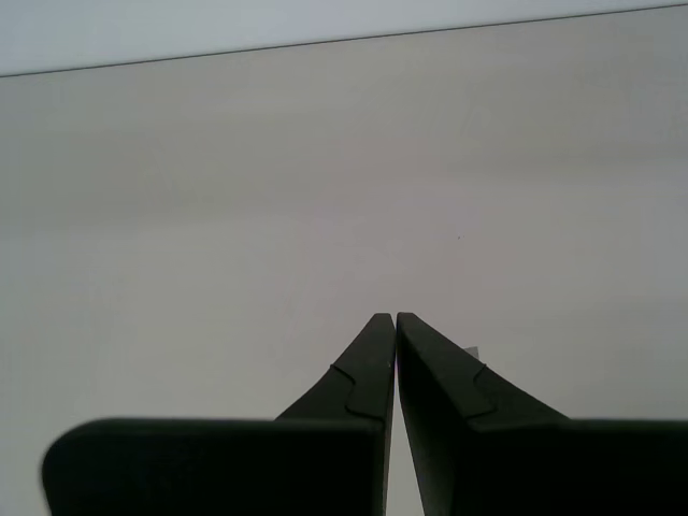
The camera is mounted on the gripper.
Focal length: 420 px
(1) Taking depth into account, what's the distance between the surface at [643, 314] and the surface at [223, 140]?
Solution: 32 centimeters
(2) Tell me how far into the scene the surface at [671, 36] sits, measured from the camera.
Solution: 32 centimeters
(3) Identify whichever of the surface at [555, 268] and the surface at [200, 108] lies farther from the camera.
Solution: the surface at [200, 108]
